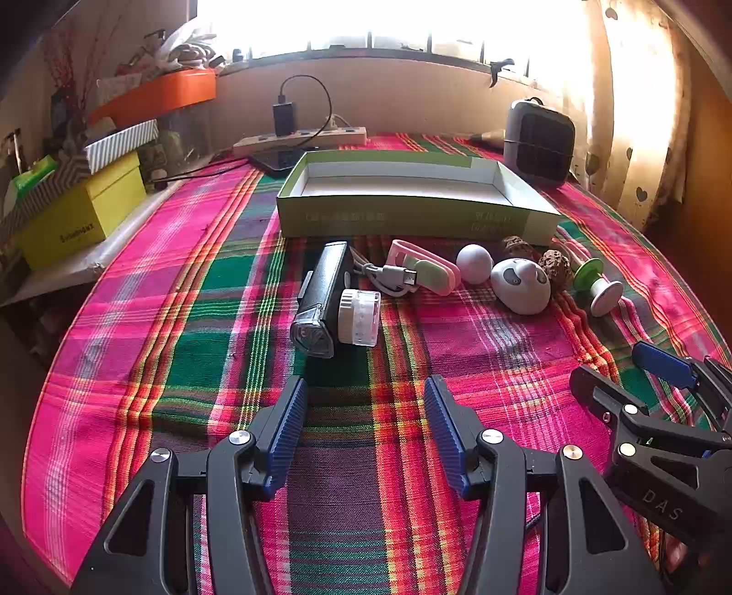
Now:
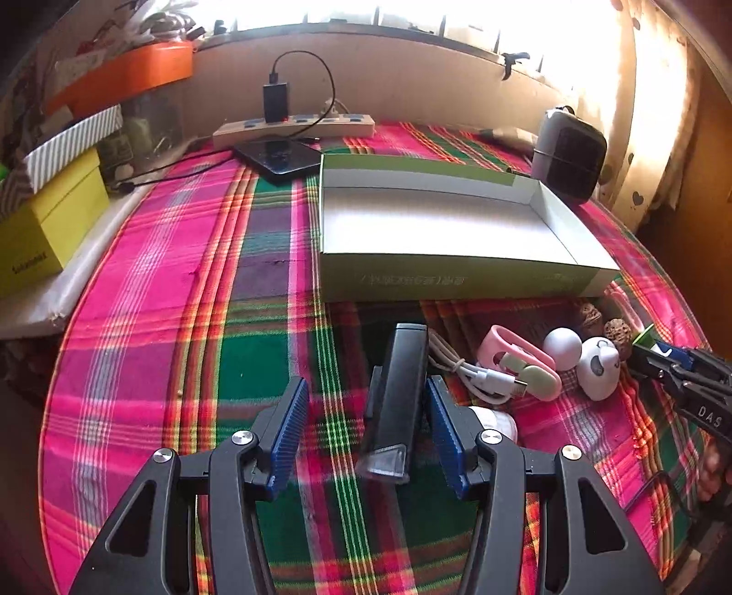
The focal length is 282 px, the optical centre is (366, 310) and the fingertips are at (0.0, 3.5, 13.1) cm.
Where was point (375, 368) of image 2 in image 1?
[309, 271]
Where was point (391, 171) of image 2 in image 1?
[361, 162]
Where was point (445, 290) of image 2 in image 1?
[378, 226]
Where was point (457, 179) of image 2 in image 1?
[422, 165]
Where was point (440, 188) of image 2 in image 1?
[406, 174]
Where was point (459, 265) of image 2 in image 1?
[389, 203]
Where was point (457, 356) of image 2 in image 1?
[366, 261]
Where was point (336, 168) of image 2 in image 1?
[317, 162]
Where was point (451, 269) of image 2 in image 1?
[381, 207]
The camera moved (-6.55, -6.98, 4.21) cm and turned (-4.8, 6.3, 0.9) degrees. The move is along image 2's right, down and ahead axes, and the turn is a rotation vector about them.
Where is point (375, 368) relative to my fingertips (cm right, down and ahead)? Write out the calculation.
In image 1: (309, 271)
Lens distortion: small
Corrected for the turn = (309, 271) rotated by (4.8, -6.3, -0.9) degrees = (274, 246)
Disparity in y = 246 − 368 = -122 px
Pixels from centre = 246 − 310 = -64 px
Depth = (focal length × move down − pixels from centre × move ahead) ÷ disparity = (282 × (-6.98) − (-64) × 4.21) ÷ (-122) = (-1968.36 − (-269.44)) ÷ (-122) = -1698.92 ÷ (-122) = 13.9 cm
Right of the camera = (x − centre x) × depth ÷ focal length = (375 − 366) × 13.9 ÷ 282 = 0.4 cm
Down from the camera = (y − centre y) × depth ÷ focal length = (368 − 310) × 13.9 ÷ 282 = 2.9 cm
From the fingertips = (right, down, depth) − fingertips = (0.4, 2.9, 13.9) − (0.0, 3.5, 13.1) = (0.4, -0.6, 0.8) cm
If I closed now, would that point be between the fingertips? maybe
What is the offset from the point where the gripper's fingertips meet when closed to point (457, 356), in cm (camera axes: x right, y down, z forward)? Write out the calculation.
In image 1: (366, 261)
Lens distortion: small
Corrected for the turn = (366, 261) rotated by (4.8, -6.3, -0.9) degrees = (334, 236)
Disparity in x = 334 − 457 = -123 px
Pixels from centre = 334 − 366 = -32 px
Depth = (focal length × move right − pixels from centre × move ahead) ÷ disparity = (282 × (-6.55) − (-32) × 4.21) ÷ (-123) = (-1847.1 − (-134.72)) ÷ (-123) = -1712.38 ÷ (-123) = 13.9 cm
Right of the camera ≈ 4.7 cm
Down from the camera ≈ 2.4 cm
From the fingertips = (right, down, depth) − fingertips = (4.7, 2.4, 13.9) − (0.0, 3.5, 13.1) = (4.7, -1.1, 0.8) cm
If I closed now, would that point be between the fingertips? maybe
